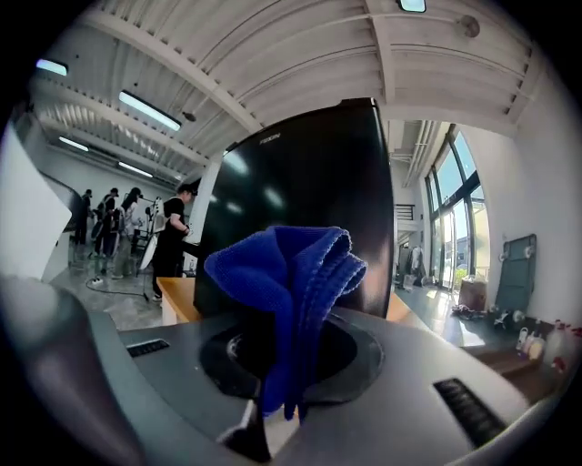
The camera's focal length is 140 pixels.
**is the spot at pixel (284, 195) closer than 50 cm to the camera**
yes

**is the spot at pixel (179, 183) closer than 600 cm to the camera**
yes

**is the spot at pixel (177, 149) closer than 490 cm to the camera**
yes

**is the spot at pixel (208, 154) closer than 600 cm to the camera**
yes

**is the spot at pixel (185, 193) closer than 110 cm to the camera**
no

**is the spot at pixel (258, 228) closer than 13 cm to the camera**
no

